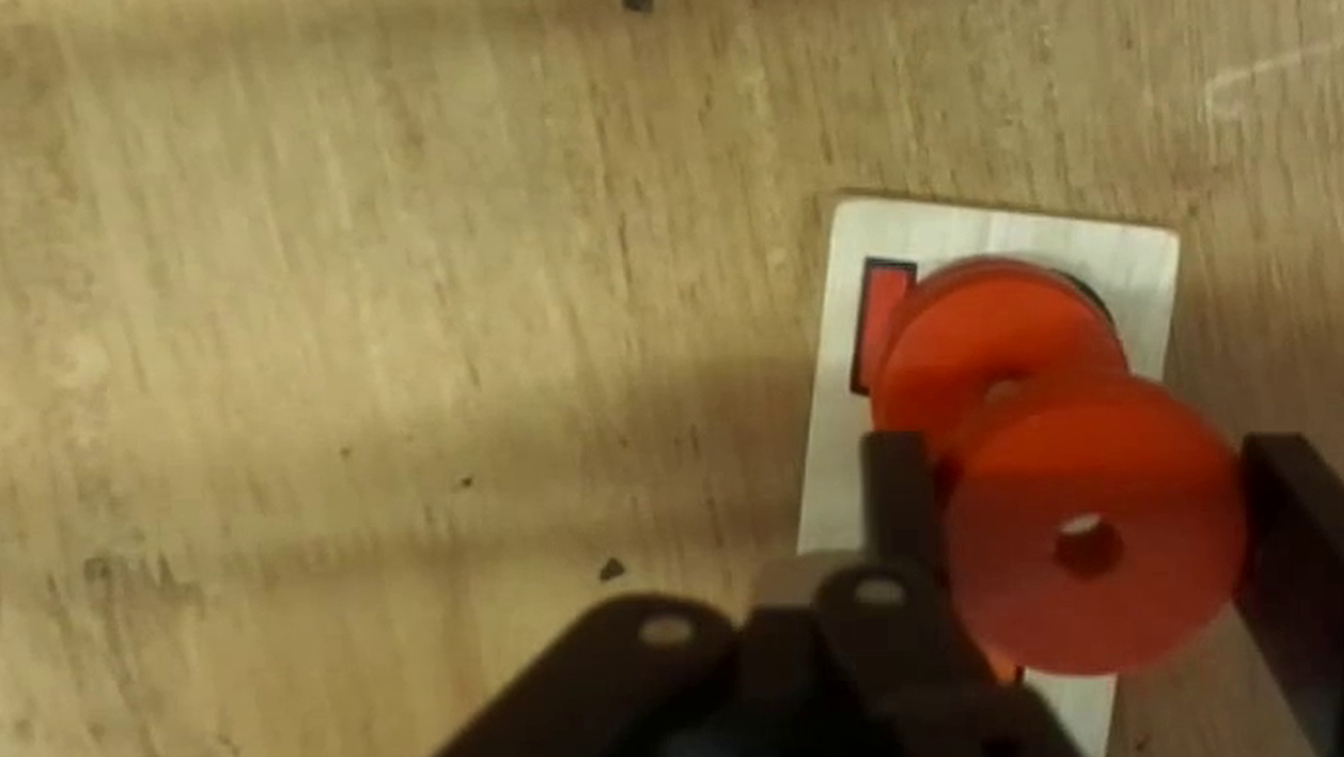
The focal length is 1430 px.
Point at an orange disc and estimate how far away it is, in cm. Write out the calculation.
Location: (1099, 539)
Edges: (1080, 373), (1108, 672)
Span in pixels = sqrt((1108 - 1080)^2 + (672 - 373)^2) = 300 px
Actual span: about 3.5 cm
Distance = focal length * actual span / span in pixels = 1430 * 3.5 / 300 = 16.7 cm
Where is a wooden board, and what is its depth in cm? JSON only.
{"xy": [898, 237], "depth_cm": 22.9}
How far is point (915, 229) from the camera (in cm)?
22.9
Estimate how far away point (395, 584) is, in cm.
23.8
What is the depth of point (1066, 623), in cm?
16.7
